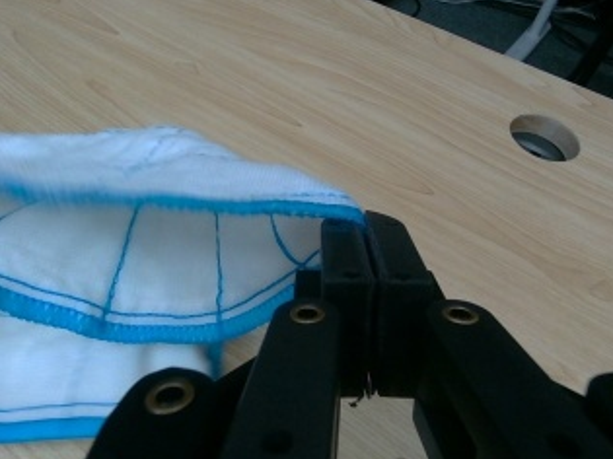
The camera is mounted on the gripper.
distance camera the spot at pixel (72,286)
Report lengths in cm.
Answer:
18.2 cm
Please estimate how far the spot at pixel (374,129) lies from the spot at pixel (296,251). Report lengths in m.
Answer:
0.155 m
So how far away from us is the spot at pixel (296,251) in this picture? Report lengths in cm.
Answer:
16.3 cm
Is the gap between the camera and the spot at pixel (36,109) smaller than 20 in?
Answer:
Yes
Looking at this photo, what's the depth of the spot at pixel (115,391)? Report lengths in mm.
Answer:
169 mm
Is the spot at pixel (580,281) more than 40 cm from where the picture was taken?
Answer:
No
